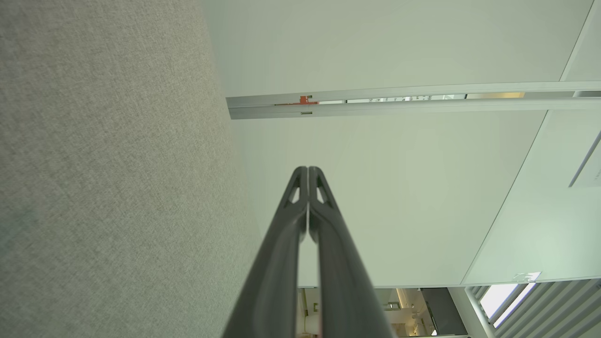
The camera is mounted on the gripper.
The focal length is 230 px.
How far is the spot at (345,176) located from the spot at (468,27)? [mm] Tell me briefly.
The distance separating the spot at (345,176) and the spot at (468,27) is roughly 548mm.

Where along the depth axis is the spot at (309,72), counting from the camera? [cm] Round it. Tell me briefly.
The z-distance from the camera to the spot at (309,72) is 65cm.

